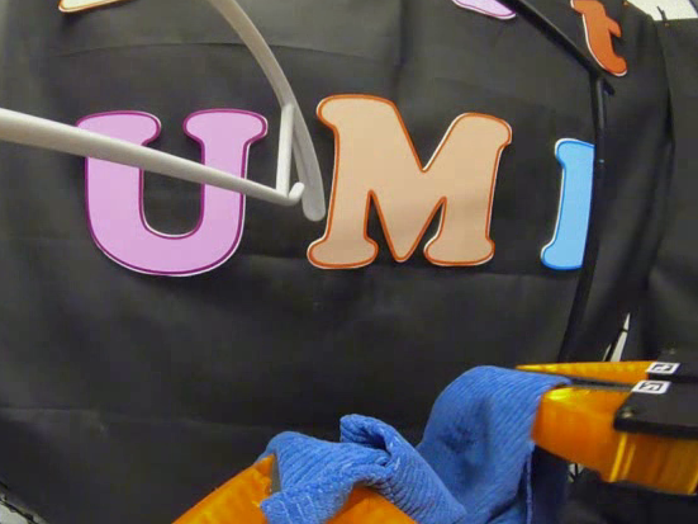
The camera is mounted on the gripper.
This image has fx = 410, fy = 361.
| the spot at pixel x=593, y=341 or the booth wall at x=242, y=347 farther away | spot at pixel x=593, y=341 |
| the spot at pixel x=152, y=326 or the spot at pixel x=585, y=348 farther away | spot at pixel x=585, y=348 |
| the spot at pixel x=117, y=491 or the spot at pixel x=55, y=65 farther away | spot at pixel x=117, y=491 |
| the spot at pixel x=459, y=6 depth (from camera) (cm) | 59.4 |
